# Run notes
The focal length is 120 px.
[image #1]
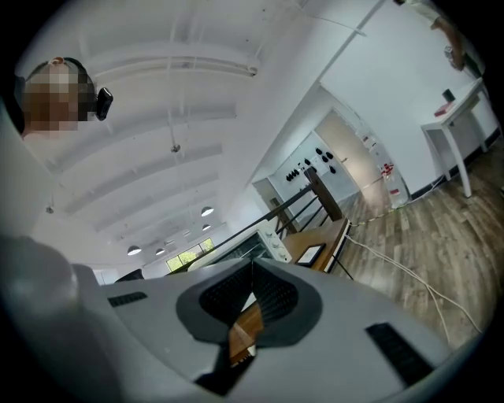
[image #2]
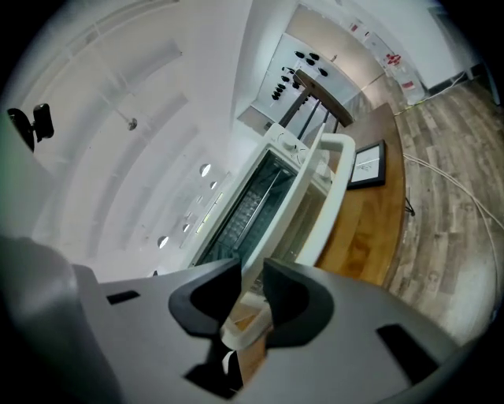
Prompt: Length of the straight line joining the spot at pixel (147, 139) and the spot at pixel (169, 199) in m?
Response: 3.17 m

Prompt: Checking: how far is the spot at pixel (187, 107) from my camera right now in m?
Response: 2.85 m

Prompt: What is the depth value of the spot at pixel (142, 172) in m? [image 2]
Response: 2.78 m

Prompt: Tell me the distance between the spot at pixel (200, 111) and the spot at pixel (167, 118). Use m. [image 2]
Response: 1.00 m

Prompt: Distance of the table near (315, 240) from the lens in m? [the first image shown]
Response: 0.63 m

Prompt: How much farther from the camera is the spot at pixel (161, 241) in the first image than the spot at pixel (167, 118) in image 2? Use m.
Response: 3.29 m

